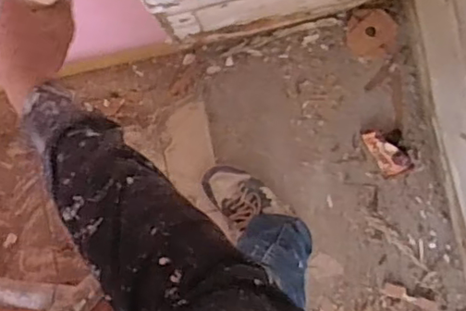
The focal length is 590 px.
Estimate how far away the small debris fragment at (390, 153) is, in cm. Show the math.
Edge pixels: (373, 129), (396, 177)
Actual span ~ 11.2 cm
Span in pixels = sqrt((396 - 373)**2 + (177 - 129)**2) = 53 px
Distance from the camera = focal length * actual span / span in pixels = 590 * 11.2 / 53 = 124.7 cm
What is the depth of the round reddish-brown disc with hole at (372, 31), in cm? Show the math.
Edge pixels: (345, 33), (398, 33)
Actual span ~ 11.6 cm
Span in pixels = 398 - 345 = 53 px
Distance from the camera = focal length * actual span / span in pixels = 590 * 11.6 / 53 = 129.1 cm
